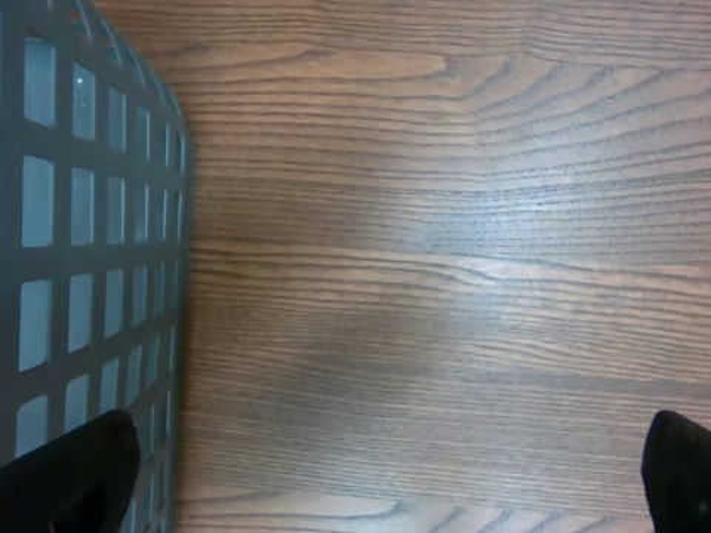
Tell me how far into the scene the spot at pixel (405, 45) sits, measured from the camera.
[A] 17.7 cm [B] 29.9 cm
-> B
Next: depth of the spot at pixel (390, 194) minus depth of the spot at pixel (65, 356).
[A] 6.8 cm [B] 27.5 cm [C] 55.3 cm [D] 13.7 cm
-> D
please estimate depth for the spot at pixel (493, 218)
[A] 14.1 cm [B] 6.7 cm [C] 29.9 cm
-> C
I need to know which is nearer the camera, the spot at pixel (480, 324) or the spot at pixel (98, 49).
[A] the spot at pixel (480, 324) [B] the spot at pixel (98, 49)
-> B
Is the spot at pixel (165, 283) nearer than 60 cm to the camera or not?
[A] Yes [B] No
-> A
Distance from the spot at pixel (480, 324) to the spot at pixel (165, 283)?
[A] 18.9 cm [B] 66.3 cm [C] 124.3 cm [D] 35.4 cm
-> A
